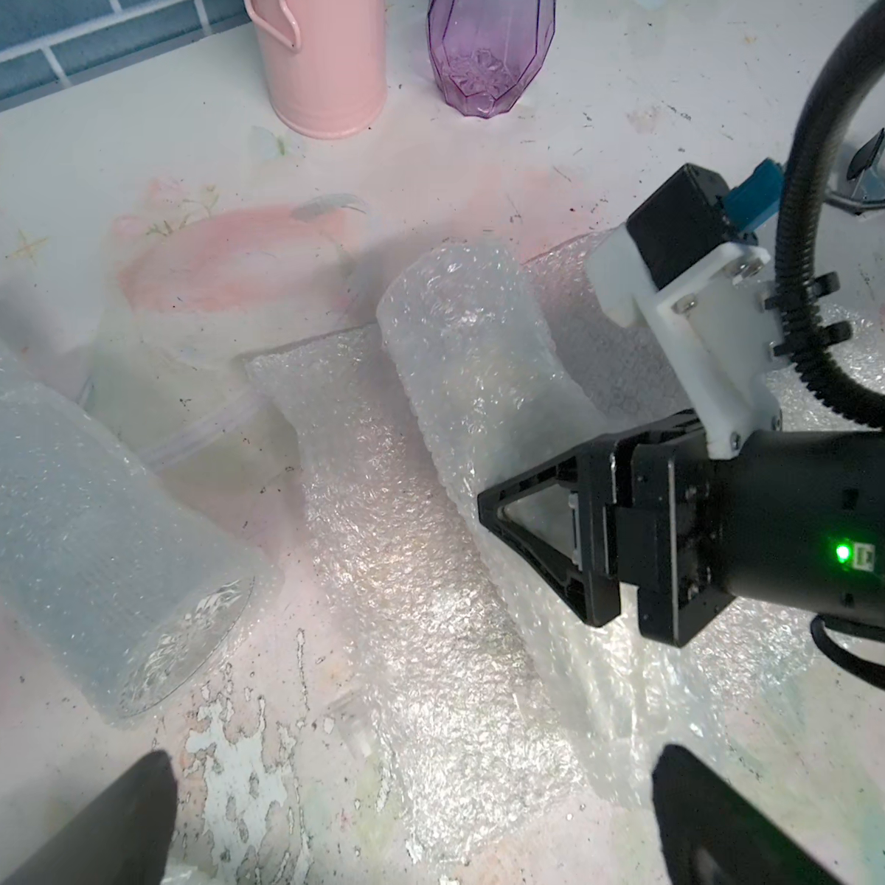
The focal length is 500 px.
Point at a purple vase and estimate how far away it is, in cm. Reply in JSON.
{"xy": [466, 35], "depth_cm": 34.1}
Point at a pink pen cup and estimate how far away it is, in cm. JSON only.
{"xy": [319, 38], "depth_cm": 31.4}
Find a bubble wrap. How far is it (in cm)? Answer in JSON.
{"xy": [476, 748], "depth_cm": 28.7}
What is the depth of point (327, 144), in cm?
37.9
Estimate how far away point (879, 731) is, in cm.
30.0
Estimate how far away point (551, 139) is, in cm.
39.0
